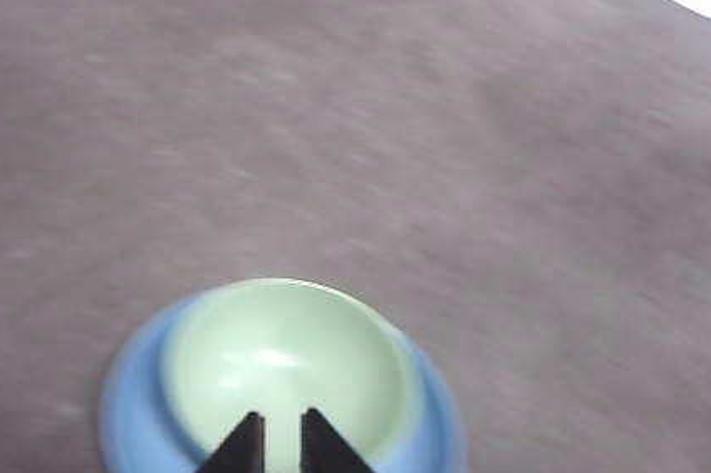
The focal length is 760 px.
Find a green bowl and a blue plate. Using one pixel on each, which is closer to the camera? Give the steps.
Green bowl: at (274, 346), depth ~ 48.5 cm
Blue plate: at (150, 458), depth ~ 43.4 cm
Comparison: 43.4 < 48.5
Closer: blue plate
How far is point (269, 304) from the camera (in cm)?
47.9
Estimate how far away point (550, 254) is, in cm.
59.8
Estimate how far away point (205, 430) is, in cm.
44.8
